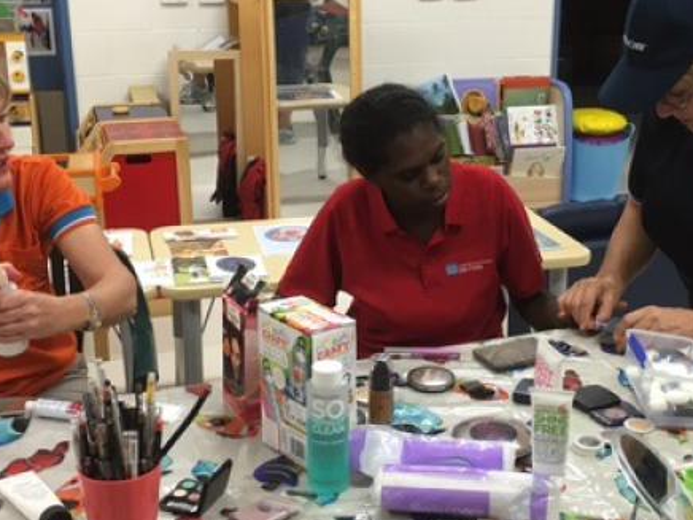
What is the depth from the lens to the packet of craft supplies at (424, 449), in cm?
141.1
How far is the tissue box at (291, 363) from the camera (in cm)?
143.8
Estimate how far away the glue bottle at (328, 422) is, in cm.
137.9
